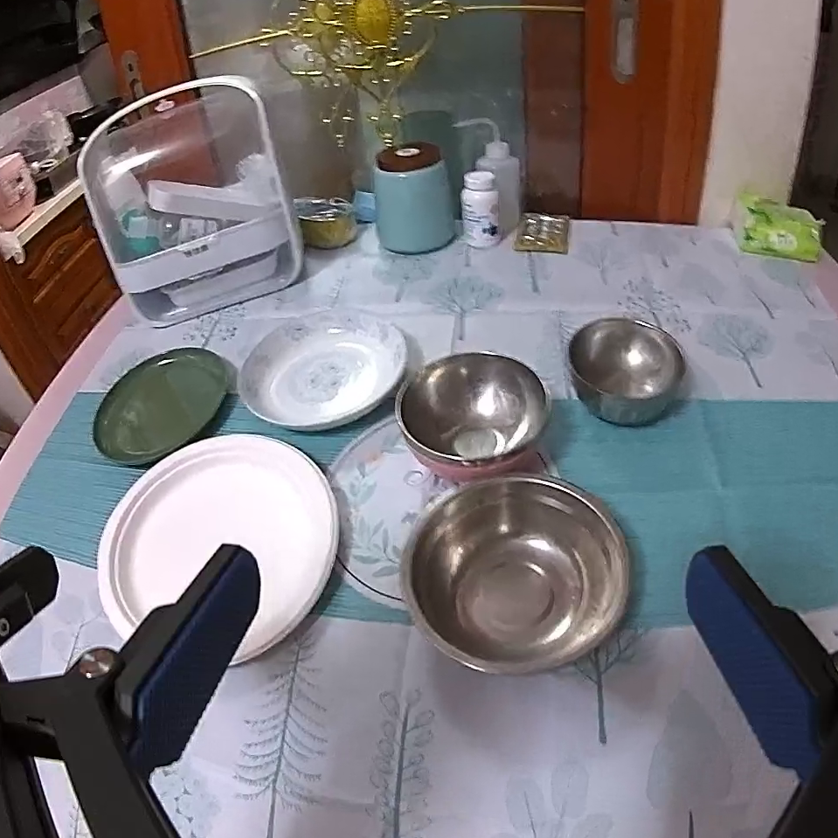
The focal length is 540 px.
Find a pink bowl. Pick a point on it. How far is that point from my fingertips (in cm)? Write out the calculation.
Where the fingertips would meet: at (477, 543), depth ≈ 12.9 cm
Pink bowl: at (474, 414), depth ≈ 44.5 cm
Ahead = object depth - fingertip depth = 44.5 - 12.9 = 31.6 cm
Right of the fingertips ≈ 0.0 cm
Down from the fingertips ≈ -2.1 cm
Distance = sqrt(ahead^2 + right^2 + down^2) = sqrt(31.6^2 + 0.0^2 + (-2.1)^2) = 31.7 cm
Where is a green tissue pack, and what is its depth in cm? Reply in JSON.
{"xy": [782, 231], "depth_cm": 66.4}
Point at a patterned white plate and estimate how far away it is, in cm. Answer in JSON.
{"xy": [323, 377], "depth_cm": 53.2}
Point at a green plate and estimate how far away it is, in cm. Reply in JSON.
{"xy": [163, 401], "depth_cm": 52.4}
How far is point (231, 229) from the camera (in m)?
0.570
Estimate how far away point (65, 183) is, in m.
1.219
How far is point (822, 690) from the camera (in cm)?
6.1
